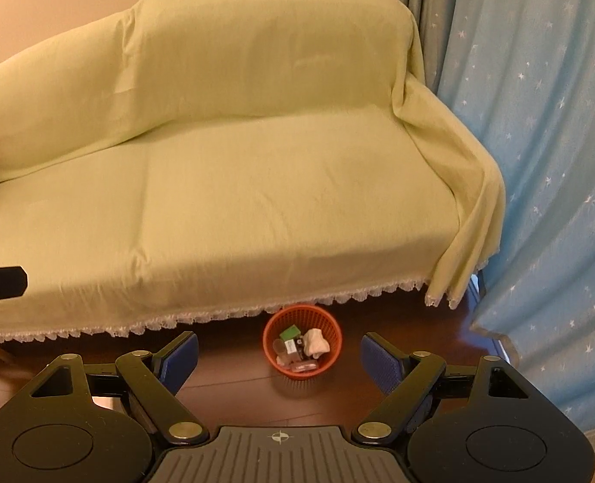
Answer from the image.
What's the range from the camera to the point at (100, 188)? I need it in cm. 85.1 cm
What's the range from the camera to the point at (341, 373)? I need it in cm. 96.5 cm
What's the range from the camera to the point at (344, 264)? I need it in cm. 81.6 cm
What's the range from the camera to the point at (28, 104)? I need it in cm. 74.6 cm
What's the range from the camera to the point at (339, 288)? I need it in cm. 91.2 cm
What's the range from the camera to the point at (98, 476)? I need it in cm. 3.5 cm
